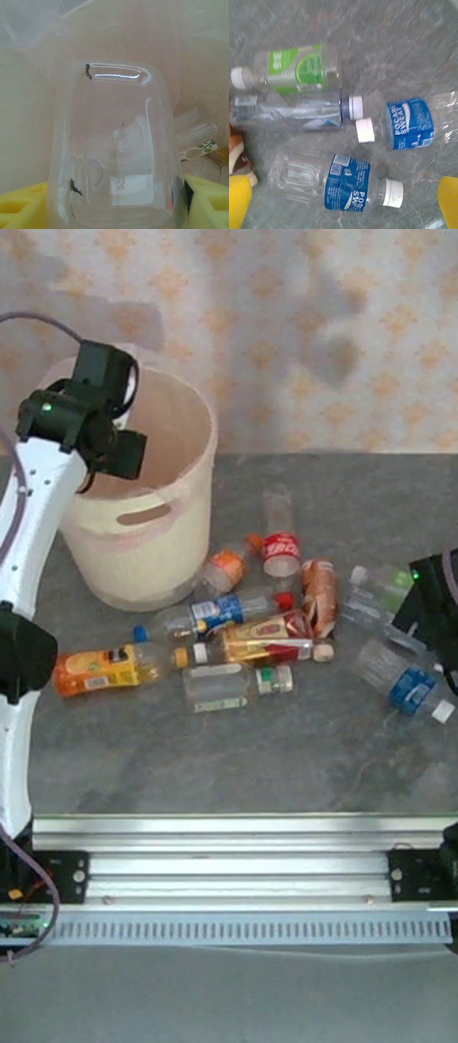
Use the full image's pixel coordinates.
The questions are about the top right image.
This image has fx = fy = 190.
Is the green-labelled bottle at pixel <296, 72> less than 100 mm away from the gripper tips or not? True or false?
False
